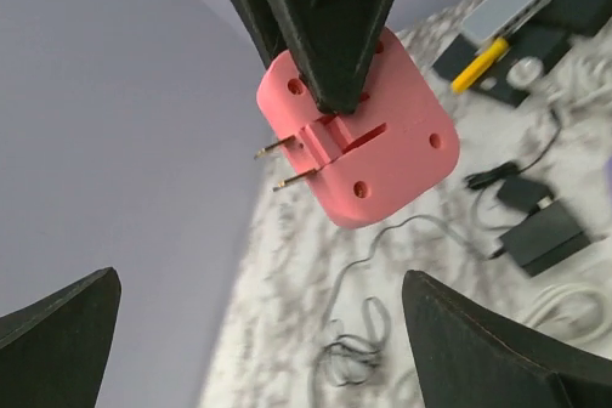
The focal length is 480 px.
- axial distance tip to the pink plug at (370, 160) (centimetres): 4
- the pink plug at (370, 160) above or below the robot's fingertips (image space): above
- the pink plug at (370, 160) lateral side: right
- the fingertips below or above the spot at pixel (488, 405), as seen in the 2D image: above
